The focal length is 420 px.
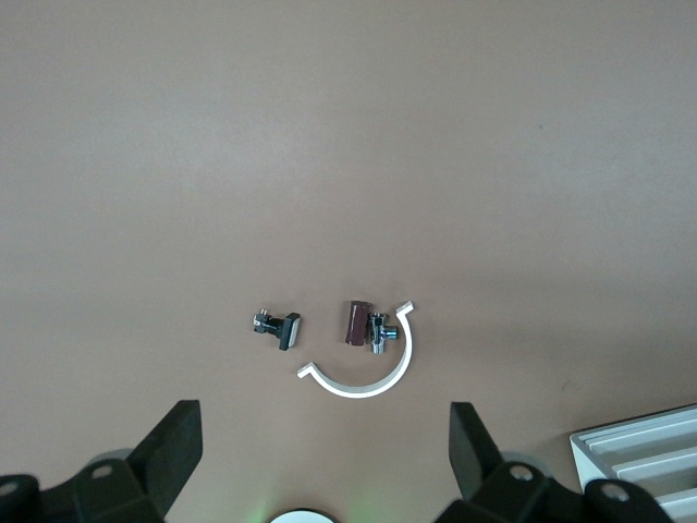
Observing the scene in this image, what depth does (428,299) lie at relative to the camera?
0.62 metres

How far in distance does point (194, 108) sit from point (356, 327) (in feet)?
1.26

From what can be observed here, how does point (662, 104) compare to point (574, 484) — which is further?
point (574, 484)

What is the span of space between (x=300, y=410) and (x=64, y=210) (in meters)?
0.46

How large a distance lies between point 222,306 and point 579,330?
0.53 m

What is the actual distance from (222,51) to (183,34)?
0.06 meters

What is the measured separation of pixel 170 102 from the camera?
0.59 metres

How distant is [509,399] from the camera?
0.64 m

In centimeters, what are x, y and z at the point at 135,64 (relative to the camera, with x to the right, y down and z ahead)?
(-30.1, -28.0, 58.2)

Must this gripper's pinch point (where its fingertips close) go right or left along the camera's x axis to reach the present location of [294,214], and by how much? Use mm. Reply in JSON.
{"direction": "left", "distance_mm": 72}

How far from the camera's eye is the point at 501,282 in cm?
61.7

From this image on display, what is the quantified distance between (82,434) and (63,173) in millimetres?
407

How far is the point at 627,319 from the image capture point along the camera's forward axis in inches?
24.41

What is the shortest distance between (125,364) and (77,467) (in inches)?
7.84

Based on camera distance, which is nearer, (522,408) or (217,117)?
(217,117)

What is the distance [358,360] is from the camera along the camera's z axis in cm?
63.9

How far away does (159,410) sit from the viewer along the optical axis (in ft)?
2.16

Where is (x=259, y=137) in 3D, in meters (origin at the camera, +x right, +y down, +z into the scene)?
(-0.130, -0.181, 0.594)

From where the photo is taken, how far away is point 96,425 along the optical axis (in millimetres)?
665

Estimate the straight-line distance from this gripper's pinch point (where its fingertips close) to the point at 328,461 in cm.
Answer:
55.9

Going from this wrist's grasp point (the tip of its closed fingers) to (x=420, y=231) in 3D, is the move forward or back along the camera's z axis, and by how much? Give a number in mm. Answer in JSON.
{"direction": "forward", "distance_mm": 444}

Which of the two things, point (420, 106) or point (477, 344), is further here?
point (477, 344)

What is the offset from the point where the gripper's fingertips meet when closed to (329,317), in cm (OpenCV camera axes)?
(-2.3, 1.4, 46.6)

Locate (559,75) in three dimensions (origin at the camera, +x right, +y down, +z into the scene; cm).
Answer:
(28.3, -26.0, 57.2)

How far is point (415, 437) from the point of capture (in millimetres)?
655
